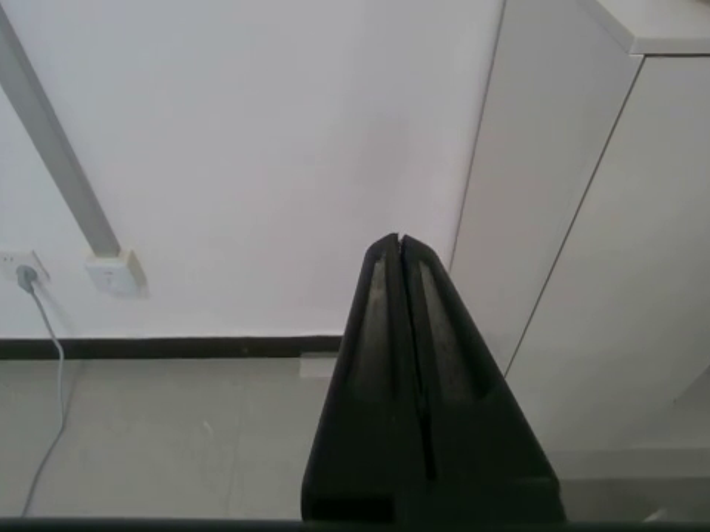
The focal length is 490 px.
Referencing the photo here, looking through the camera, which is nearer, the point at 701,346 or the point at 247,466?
the point at 701,346

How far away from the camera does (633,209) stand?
0.353 metres

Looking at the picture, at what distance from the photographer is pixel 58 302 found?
775 mm

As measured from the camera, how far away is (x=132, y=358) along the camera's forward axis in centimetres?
87.4

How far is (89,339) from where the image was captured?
0.841 m

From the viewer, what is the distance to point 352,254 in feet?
2.359

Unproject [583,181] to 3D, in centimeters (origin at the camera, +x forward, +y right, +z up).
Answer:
(33.4, 16.0, 6.0)

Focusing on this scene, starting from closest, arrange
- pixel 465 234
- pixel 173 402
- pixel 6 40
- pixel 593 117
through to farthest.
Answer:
pixel 593 117 → pixel 6 40 → pixel 465 234 → pixel 173 402

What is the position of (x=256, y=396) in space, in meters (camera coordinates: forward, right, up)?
(0.841, -0.172, -0.229)

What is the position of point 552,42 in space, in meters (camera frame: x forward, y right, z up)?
(0.369, 0.153, 0.174)

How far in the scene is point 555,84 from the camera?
36.6cm

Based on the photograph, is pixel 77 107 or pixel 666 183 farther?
pixel 77 107

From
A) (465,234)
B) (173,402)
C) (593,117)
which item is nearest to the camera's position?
(593,117)

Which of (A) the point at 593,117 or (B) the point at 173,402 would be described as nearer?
(A) the point at 593,117

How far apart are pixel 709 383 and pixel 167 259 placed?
85.4cm

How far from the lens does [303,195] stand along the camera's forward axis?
64.2 cm

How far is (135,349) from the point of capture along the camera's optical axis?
0.856m

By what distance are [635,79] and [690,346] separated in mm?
350

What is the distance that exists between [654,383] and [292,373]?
56.7cm

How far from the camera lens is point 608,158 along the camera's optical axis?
31.8 cm

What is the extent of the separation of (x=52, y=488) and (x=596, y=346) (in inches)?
31.76

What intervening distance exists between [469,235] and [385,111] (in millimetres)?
195

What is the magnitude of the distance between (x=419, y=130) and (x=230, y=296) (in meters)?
0.401
